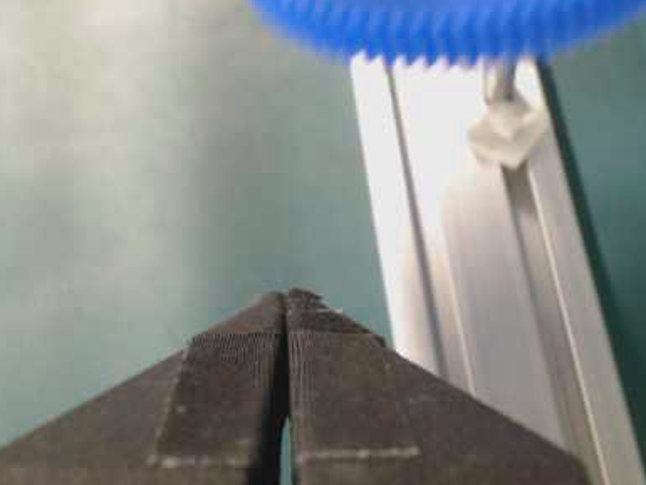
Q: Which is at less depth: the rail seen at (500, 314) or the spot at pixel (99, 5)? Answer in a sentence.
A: The rail seen at (500, 314) is closest.
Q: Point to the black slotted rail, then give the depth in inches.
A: I don't see the black slotted rail anywhere in the frame.
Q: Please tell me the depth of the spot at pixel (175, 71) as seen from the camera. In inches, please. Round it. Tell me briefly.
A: About 16 inches from the camera.
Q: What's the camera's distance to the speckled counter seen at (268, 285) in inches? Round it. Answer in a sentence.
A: I don't see any speckled counter in this image.
